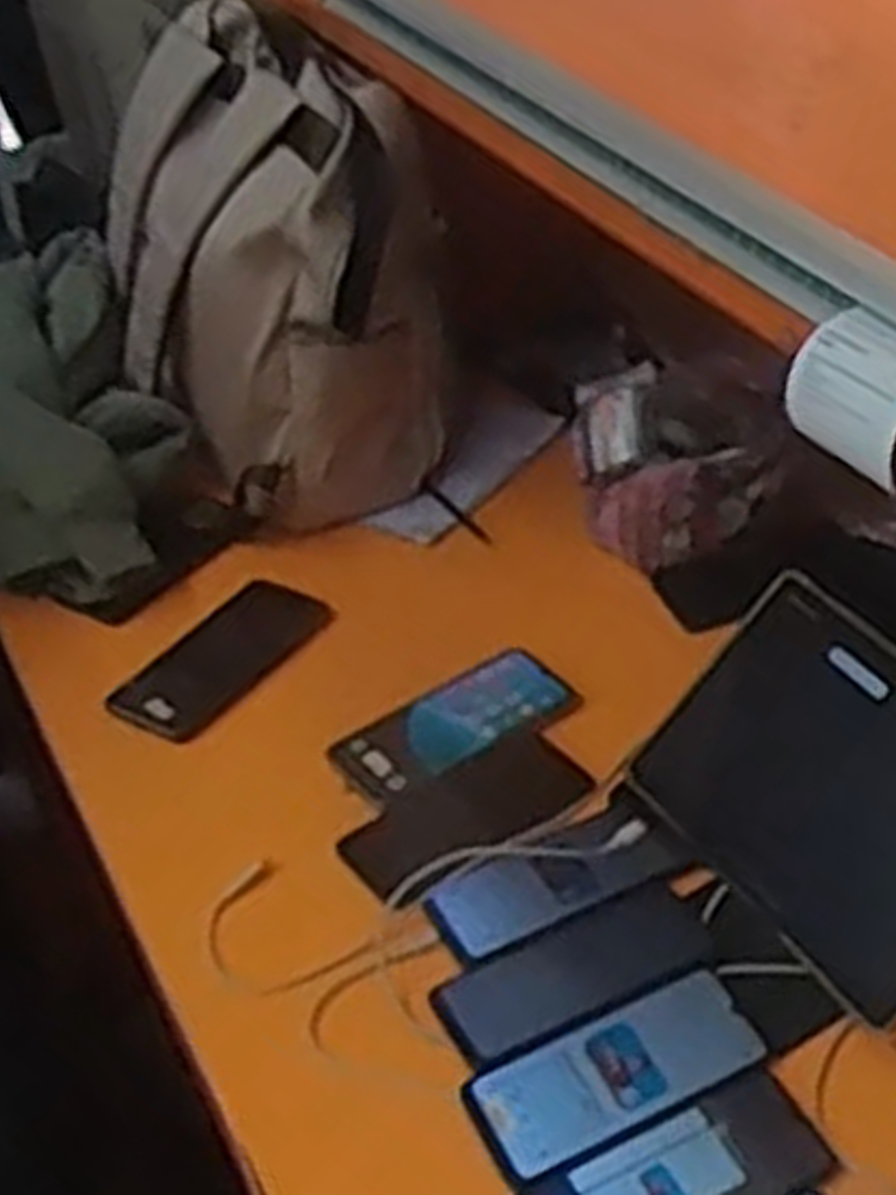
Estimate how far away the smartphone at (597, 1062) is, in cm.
93.8
